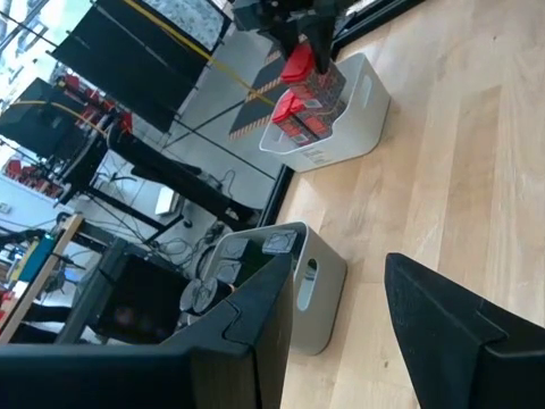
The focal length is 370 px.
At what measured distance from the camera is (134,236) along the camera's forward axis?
3502 millimetres

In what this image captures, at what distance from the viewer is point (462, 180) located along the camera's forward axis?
38.5 cm

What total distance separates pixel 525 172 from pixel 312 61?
0.292 m

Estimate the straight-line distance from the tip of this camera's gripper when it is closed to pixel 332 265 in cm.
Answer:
32.9

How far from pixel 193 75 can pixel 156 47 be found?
59.6cm

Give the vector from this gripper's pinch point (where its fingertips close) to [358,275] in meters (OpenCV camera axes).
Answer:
(0.083, 0.064, 0.320)

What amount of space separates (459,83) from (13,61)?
4.744m

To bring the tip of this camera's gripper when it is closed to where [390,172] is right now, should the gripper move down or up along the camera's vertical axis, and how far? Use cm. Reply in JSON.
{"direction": "up", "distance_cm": 6.3}

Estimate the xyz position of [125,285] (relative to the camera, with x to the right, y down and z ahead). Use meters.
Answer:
(-0.918, 0.511, 2.379)

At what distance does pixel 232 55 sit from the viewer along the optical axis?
5.158 meters

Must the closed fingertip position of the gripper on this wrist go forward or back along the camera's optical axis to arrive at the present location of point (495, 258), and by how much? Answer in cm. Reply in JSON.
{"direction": "forward", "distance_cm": 20.7}

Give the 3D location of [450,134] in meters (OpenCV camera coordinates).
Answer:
(0.217, -0.085, 0.433)

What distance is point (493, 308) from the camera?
64 millimetres

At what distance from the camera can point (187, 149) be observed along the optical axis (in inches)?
176.13

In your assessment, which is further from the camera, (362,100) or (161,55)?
(161,55)

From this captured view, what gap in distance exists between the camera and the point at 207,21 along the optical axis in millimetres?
5546

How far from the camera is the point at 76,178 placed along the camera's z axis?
302.5 cm

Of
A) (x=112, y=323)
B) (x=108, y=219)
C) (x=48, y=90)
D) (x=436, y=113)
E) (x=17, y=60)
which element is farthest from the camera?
(x=17, y=60)

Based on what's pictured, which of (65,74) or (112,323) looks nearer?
(112,323)

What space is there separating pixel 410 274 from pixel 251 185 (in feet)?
8.811

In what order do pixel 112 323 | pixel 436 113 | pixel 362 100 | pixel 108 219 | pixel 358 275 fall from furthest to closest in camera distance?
pixel 108 219
pixel 112 323
pixel 362 100
pixel 436 113
pixel 358 275

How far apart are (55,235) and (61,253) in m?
0.217

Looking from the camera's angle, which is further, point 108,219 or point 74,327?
point 108,219

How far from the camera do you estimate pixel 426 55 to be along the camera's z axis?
550 millimetres

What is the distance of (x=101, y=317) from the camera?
2266 millimetres

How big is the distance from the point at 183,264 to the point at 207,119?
86.32 inches

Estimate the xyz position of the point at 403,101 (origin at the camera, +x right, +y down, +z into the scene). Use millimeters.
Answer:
(196, -153, 533)
